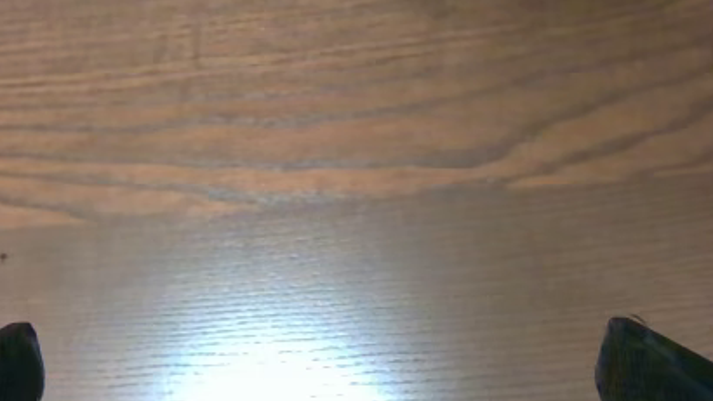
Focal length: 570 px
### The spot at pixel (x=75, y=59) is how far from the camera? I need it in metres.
approximately 0.323 m

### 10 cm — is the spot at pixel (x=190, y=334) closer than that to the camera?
no

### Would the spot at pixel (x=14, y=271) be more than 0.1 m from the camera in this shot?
yes

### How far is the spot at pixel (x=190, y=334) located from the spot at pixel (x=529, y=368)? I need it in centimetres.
approximately 19.2 cm

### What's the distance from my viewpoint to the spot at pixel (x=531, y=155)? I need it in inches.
approximately 12.4 in

